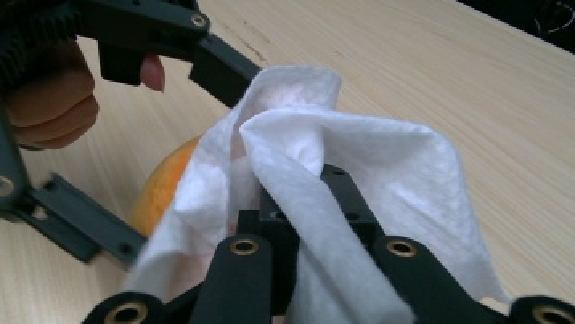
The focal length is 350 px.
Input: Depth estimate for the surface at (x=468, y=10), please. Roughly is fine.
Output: around 0.50 meters
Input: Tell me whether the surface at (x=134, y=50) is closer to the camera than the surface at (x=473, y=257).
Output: no
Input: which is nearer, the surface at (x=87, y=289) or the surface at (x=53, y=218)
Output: the surface at (x=53, y=218)
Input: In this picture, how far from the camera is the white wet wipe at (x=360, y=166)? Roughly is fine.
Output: around 0.12 meters
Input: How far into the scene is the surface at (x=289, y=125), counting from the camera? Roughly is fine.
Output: around 0.10 meters
